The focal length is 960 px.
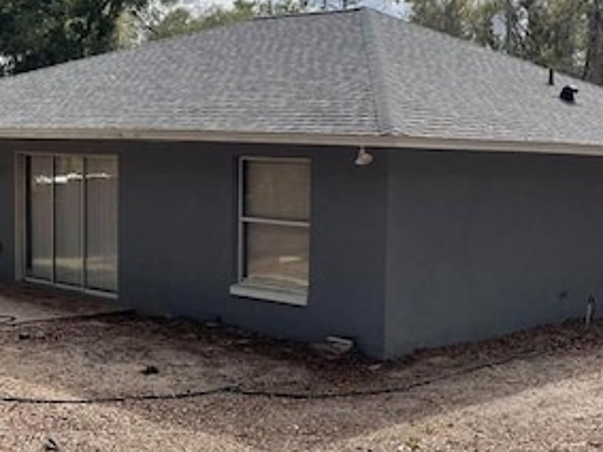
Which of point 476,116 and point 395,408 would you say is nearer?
point 395,408

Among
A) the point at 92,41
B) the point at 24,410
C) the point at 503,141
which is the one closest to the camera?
the point at 24,410

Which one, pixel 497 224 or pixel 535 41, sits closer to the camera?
pixel 497 224

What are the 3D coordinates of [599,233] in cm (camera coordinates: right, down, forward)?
(368, 9, 1150)

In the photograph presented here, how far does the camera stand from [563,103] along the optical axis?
477 inches

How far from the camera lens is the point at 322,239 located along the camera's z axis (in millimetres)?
9517

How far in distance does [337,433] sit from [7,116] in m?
7.82

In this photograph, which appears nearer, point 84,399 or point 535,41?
point 84,399

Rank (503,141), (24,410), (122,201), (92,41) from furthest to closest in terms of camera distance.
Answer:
1. (92,41)
2. (122,201)
3. (503,141)
4. (24,410)

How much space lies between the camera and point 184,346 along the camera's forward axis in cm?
975

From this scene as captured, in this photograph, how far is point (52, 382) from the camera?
27.3ft

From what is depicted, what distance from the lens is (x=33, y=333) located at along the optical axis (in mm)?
10221

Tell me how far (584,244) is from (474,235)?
218 centimetres

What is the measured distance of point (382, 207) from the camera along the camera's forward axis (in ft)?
29.4

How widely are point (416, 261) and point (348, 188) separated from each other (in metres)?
0.96

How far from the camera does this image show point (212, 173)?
10.7 m

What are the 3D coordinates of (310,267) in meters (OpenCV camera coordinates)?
(0.10, 0.42, 9.72)

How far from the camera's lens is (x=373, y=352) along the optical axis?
9081mm

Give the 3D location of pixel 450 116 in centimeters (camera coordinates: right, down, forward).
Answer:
(150, -111, 959)

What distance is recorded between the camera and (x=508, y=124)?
32.8 ft

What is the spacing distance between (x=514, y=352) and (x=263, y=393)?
2.93 m

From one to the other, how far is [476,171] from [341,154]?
149 centimetres

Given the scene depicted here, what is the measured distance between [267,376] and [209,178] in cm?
289
